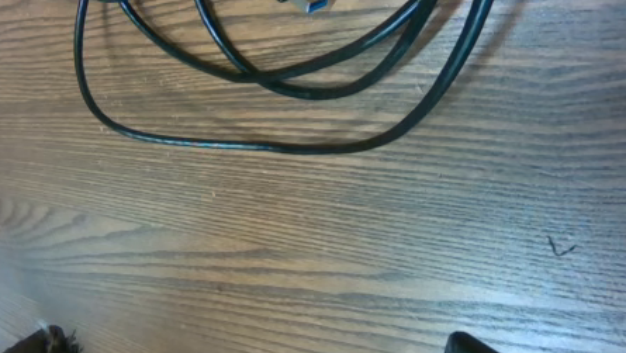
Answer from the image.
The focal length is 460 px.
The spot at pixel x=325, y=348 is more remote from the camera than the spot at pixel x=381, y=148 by 0.059 metres.
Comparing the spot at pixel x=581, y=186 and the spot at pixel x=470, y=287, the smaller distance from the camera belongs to the spot at pixel x=581, y=186.
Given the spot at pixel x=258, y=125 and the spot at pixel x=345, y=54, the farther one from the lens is the spot at pixel x=258, y=125.
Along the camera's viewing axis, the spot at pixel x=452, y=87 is 0.180 metres out.
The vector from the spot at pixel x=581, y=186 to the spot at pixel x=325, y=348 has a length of 0.158 metres.
